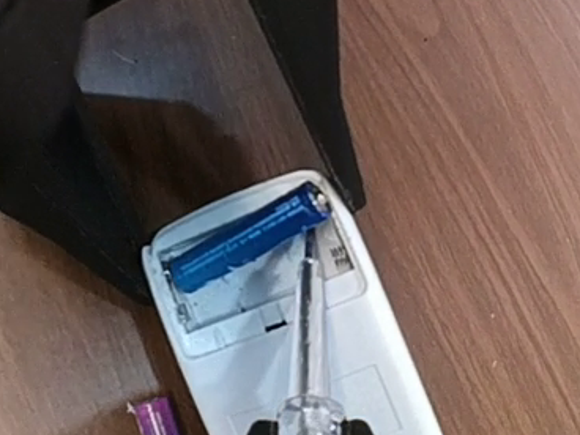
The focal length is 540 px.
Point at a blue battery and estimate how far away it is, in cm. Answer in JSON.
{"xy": [235, 245], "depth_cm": 12.6}
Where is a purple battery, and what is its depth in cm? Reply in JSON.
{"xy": [155, 415], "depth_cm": 13.0}
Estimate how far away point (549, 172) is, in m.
0.240
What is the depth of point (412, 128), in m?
0.217
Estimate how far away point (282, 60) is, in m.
0.100
